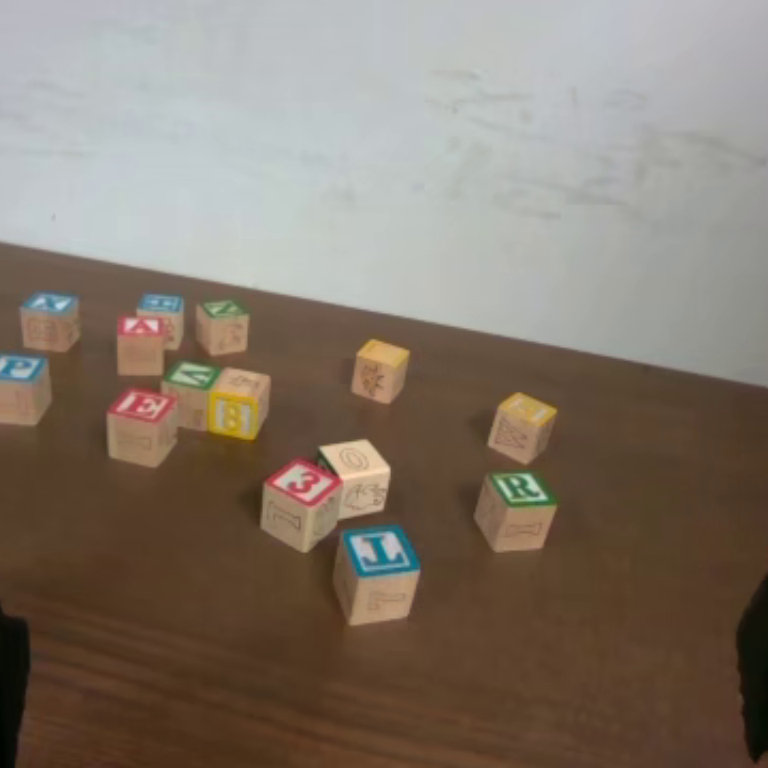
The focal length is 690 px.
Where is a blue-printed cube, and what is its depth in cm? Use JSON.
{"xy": [18, 380], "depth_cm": 39.6}
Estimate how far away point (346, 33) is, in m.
0.53
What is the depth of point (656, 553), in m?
0.39
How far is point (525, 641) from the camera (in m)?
0.32
